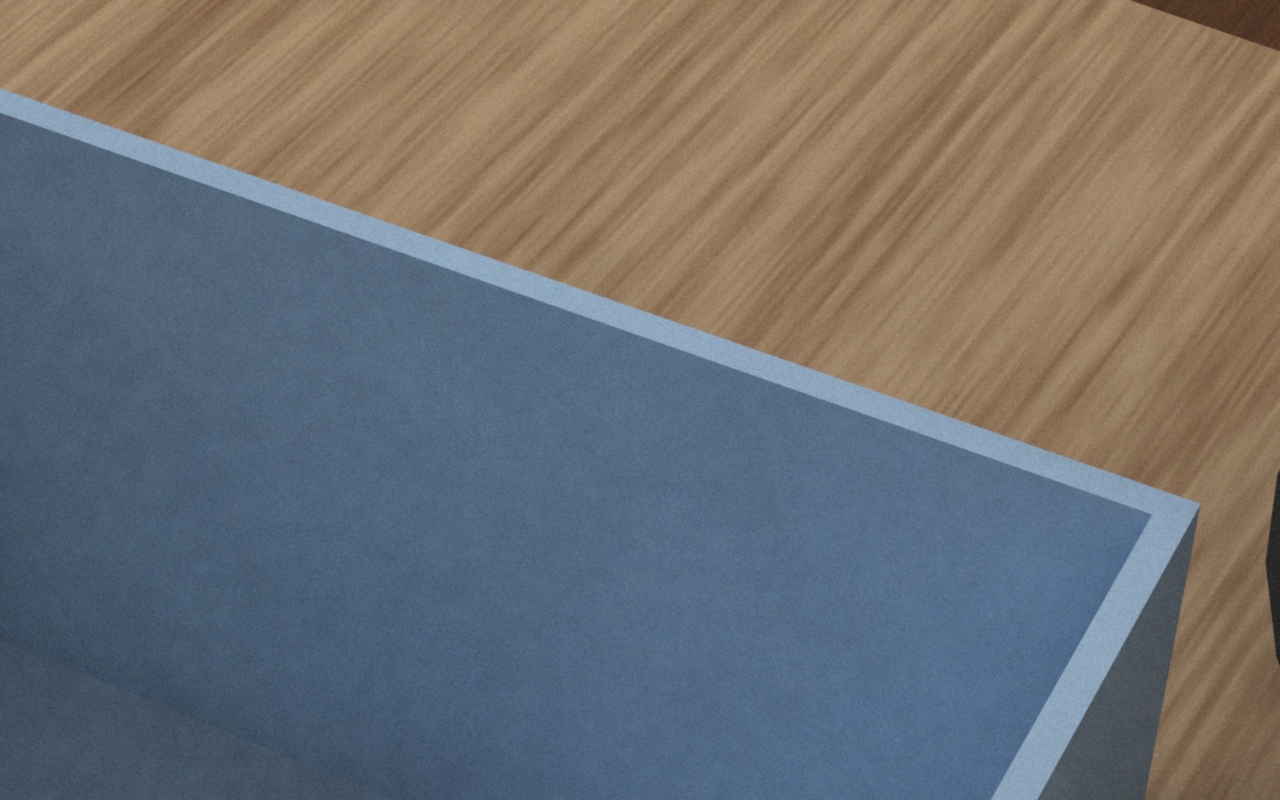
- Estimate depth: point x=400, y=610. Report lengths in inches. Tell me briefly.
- Close to 20.6 inches.
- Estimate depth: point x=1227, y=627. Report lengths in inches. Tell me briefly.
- Close to 23.4 inches.
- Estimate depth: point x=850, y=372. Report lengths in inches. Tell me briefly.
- Close to 25.2 inches.
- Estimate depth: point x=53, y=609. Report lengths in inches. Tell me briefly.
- Close to 22.3 inches.
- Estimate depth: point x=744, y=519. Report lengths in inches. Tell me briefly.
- Close to 18.7 inches.
